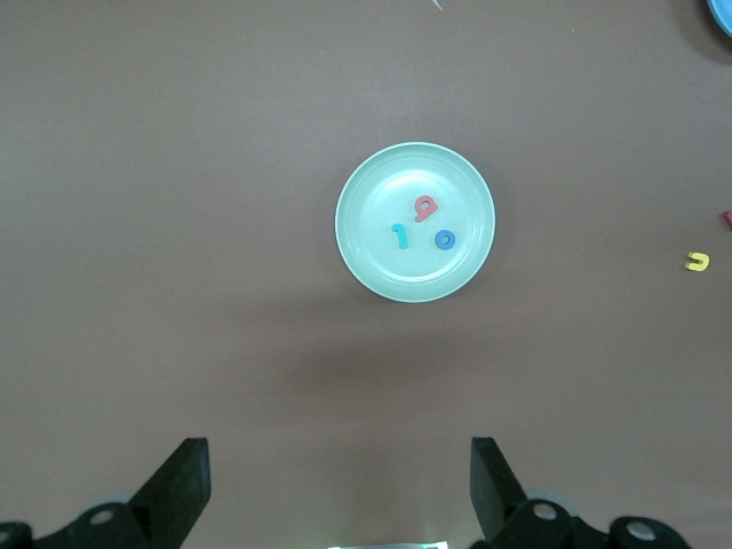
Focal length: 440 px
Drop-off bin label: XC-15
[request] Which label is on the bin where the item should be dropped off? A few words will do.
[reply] Bin XC-15
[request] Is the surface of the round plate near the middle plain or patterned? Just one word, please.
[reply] Plain
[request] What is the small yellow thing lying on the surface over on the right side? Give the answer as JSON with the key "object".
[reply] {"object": "a yellow number 3"}
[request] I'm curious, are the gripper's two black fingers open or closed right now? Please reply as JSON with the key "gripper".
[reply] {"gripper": "open"}
[request] Based on this photo, what's the distance between the green plate at 366,257 and the spot at pixel 515,442?
[reply] About 342 millimeters, straight-line.
[request] depth of the spot at pixel 686,191
[reply] Depth: 566 millimeters.
[request] If you measured straight from the spot at pixel 41,101 to the spot at pixel 148,98 with a ruler, what would you get?
[reply] I'd say 131 millimeters.
[request] The spot at pixel 184,514 vs the green plate at 366,257: is the first one farther from the camera? Return a boolean.
[reply] false
